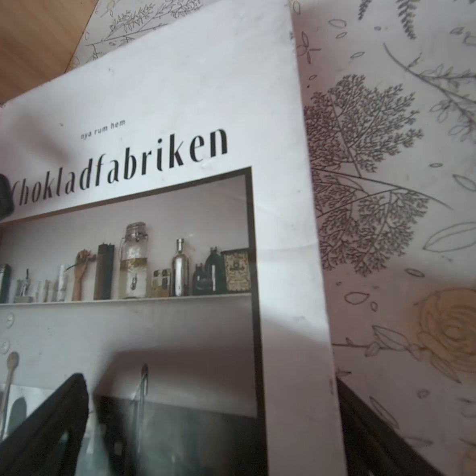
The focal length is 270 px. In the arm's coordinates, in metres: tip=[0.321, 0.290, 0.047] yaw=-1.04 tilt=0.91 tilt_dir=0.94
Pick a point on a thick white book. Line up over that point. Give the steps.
Thick white book: pixel (154, 150)
Going straight down, the gripper lands at: (199, 391)
Error right in the image ≈ -0.013 m
Error up in the image ≈ 0.088 m
Image right, in the arm's axes = (cos(yaw), sin(yaw)) = (cos(-1.04), sin(-1.04)) = (0.506, -0.862)
Image up, in the arm's axes = (-sin(yaw), cos(yaw)) = (0.862, 0.506)
Move = error right × image right + error up × image up = -0.013 × (0.506, -0.862) + 0.088 × (0.862, 0.506) = (0.069, 0.056) m
Goal = tip + move = (0.321, 0.290) + (0.069, 0.056) = (0.390, 0.346) m
Length of the move = √(0.069² + 0.056²) = 0.089 m
Lined up before moving (within 0.02 m)? 0.089 ≥ 0.02, so no
